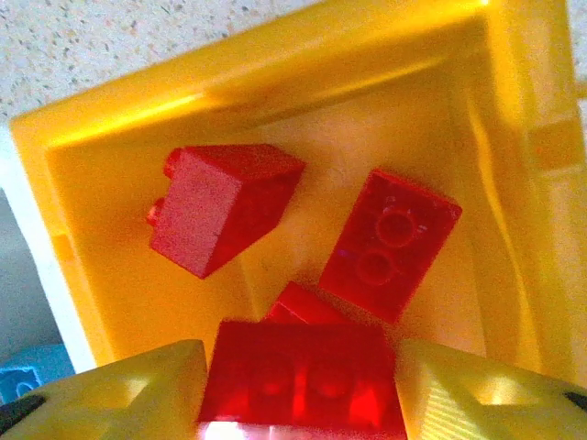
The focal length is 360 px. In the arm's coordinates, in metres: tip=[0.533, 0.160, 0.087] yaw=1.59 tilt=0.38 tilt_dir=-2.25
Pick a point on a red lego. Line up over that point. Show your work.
Red lego: at (398, 226)
Going straight down, the gripper lands at: (300, 356)
Offset right in the image ≈ 0.022 m
Offset up in the image ≈ 0.028 m
Image right, in the arm's axes = (cos(yaw), sin(yaw)) = (cos(1.59), sin(1.59)) = (-0.019, 1.000)
Image up, in the arm's axes = (-sin(yaw), cos(yaw)) = (-1.000, -0.019)
Move = offset right * image right + offset up * image up = 0.022 * (-0.019, 1.000) + 0.028 * (-1.000, -0.019) = (-0.028, 0.021) m
Goal = tip + move = (0.533, 0.160) + (-0.028, 0.021) = (0.505, 0.181) m
Length of the move = sqrt((-0.028)^2 + 0.021^2) = 0.035 m
Lined up before the move (within 0.02 m)? 0.035 >= 0.02, so no
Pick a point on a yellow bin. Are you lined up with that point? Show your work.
Yellow bin: at (449, 93)
Going straight down, the gripper lands at: (300, 356)
Offset right in the image ≈ 0.036 m
Offset up in the image ≈ 0.071 m
Image right, in the arm's axes = (cos(yaw), sin(yaw)) = (cos(1.59), sin(1.59)) = (-0.019, 1.000)
Image up, in the arm's axes = (-sin(yaw), cos(yaw)) = (-1.000, -0.019)
Move = offset right * image right + offset up * image up = 0.036 * (-0.019, 1.000) + 0.071 * (-1.000, -0.019) = (-0.072, 0.035) m
Goal = tip + move = (0.533, 0.160) + (-0.072, 0.035) = (0.461, 0.195) m
Length of the move = sqrt((-0.072)^2 + 0.035^2) = 0.080 m
Lined up (within 0.02 m)? 0.080 >= 0.02, so no
